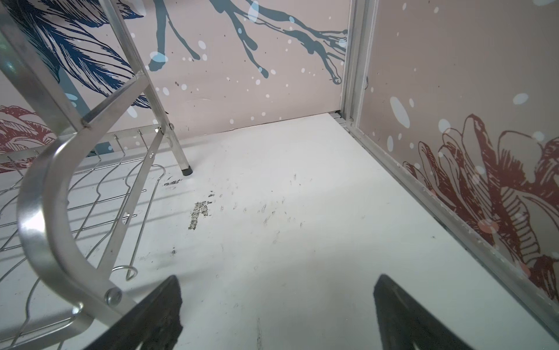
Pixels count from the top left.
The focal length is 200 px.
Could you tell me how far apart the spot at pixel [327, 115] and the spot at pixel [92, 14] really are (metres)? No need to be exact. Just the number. 0.47
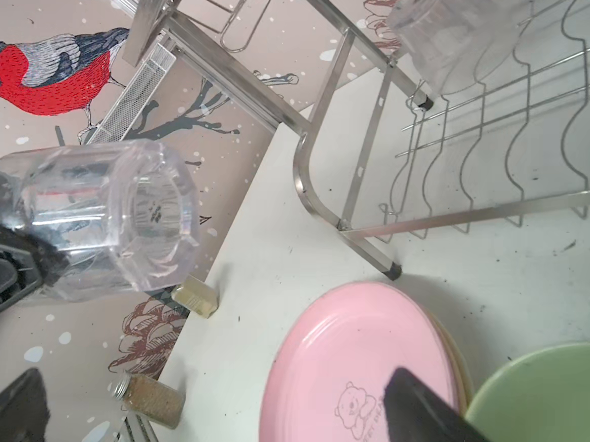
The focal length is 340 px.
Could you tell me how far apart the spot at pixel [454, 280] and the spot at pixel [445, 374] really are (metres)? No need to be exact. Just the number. 0.10
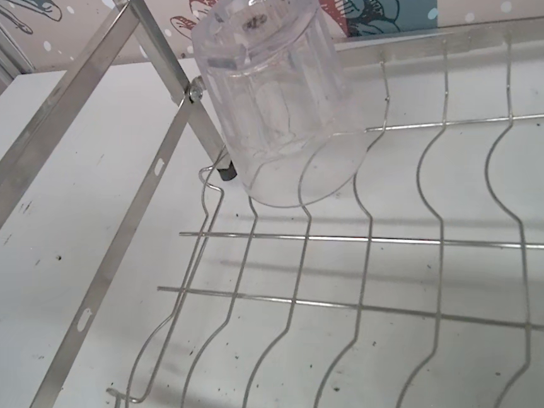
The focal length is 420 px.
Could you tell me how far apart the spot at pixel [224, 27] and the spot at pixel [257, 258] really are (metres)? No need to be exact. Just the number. 0.14
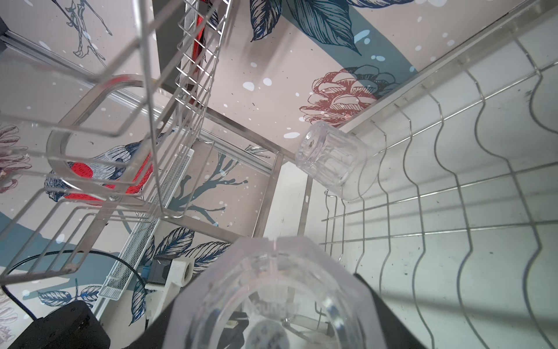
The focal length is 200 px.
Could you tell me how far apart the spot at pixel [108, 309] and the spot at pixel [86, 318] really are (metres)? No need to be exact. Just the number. 0.53
